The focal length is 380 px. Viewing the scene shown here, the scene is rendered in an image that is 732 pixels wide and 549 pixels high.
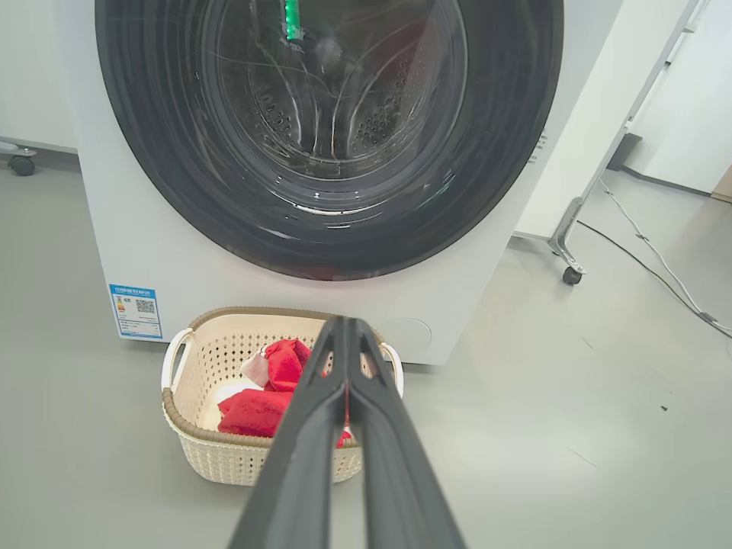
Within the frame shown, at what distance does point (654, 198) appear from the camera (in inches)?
99.31

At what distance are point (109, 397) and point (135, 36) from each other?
1.527ft

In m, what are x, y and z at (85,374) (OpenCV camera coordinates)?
(-0.417, 0.150, 0.538)

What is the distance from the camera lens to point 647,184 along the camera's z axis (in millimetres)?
2880

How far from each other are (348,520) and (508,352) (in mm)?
509

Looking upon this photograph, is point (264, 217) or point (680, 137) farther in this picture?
point (680, 137)

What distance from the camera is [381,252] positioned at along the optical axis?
483mm

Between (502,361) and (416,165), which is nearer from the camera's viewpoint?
(416,165)

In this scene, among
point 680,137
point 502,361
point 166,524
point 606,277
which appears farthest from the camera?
point 680,137

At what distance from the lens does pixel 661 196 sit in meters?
2.609

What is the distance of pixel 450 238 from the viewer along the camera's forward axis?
47.7 centimetres

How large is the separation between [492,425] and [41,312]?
2.596 ft

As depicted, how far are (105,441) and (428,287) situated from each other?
0.485m

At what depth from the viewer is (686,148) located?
2.886 meters

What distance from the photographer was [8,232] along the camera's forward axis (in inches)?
29.90

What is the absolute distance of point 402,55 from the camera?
421mm

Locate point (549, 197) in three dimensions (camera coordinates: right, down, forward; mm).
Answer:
(566, -238, 1178)

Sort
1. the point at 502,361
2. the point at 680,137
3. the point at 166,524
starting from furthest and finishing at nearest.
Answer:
the point at 680,137 > the point at 502,361 > the point at 166,524

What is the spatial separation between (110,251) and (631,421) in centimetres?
95.1

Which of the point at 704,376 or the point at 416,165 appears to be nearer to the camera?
the point at 416,165

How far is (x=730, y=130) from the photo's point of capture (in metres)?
2.778

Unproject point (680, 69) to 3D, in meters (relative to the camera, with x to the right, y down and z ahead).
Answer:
(2.263, -1.474, 2.656)

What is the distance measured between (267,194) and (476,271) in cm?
32.2
